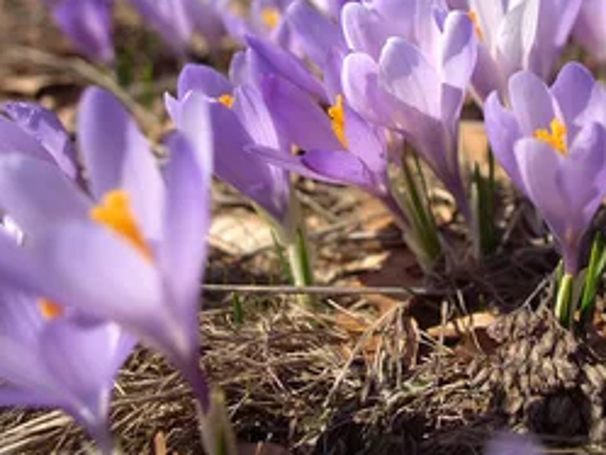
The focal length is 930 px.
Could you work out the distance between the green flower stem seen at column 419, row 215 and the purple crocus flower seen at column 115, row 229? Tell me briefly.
Close to 8.7cm.
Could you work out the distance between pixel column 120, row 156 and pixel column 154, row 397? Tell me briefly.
Close to 6.6cm.
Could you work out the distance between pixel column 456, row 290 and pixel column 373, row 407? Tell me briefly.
Close to 3.9cm.
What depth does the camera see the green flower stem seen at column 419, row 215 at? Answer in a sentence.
It's about 22.9cm away.
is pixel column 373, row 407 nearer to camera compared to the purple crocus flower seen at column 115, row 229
no
